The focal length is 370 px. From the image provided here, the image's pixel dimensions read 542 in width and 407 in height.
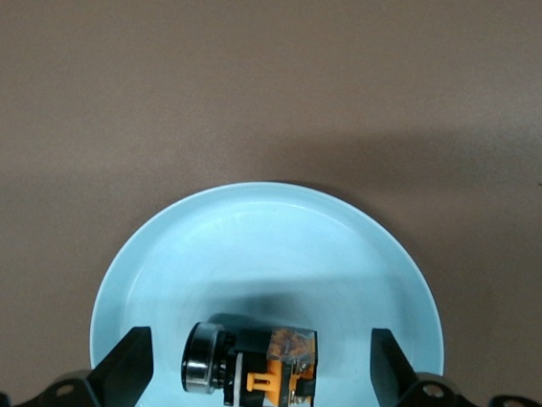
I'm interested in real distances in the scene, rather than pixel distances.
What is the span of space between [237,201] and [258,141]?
1.37 inches

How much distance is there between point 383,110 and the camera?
0.192 metres

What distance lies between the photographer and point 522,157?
0.619ft

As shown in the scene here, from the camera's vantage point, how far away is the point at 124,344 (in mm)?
133

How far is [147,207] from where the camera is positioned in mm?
210

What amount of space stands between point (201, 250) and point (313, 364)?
8.2 centimetres

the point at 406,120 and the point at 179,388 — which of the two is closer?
the point at 406,120

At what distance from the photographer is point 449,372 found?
20.5cm

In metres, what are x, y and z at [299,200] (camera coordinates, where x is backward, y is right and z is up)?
(-0.188, 0.014, 0.001)

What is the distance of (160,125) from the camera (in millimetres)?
204

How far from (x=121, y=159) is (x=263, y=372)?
135 mm

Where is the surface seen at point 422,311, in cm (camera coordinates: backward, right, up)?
(-18.8, 7.9, -5.6)

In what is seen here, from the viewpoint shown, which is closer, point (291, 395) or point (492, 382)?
point (291, 395)

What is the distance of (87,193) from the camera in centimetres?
21.2

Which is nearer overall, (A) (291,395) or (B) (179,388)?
(A) (291,395)

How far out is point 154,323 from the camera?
21.3cm

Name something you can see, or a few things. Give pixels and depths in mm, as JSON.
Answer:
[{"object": "light blue plate", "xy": [262, 233], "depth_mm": 198}, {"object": "orange switch", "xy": [253, 370], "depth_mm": 178}]

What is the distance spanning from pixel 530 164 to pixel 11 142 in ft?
0.929
